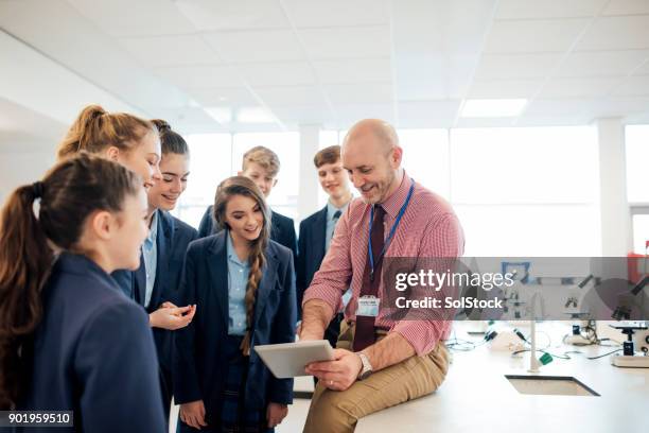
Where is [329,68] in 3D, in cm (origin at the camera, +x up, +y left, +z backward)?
(139, -4, -474)

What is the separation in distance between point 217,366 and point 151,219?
0.62m

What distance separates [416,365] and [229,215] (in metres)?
0.94

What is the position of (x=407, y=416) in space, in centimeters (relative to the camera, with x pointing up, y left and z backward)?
(-56, -23, -142)

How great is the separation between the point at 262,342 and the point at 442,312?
691mm

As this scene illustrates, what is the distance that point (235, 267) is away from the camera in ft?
6.59

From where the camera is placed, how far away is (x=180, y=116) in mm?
6664

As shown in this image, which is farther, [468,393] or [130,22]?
[130,22]

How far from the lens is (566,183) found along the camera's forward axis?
7000mm

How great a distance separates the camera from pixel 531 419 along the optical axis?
1435mm

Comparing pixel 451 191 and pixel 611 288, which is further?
pixel 451 191

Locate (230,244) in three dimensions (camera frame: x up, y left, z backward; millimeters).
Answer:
(-115, 382, -2053)

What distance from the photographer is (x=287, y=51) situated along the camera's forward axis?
4355mm

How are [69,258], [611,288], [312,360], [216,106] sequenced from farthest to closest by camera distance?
[216,106] → [611,288] → [312,360] → [69,258]

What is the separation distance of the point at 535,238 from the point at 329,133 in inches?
128

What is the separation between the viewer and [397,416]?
142 cm

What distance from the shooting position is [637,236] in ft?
22.0

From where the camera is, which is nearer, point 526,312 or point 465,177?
point 526,312

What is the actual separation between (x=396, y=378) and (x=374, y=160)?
0.79 metres

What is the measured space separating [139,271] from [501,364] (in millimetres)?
1748

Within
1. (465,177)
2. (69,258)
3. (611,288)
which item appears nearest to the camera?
(69,258)

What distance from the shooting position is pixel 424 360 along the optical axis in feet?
5.32

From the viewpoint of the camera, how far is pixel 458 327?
391 cm
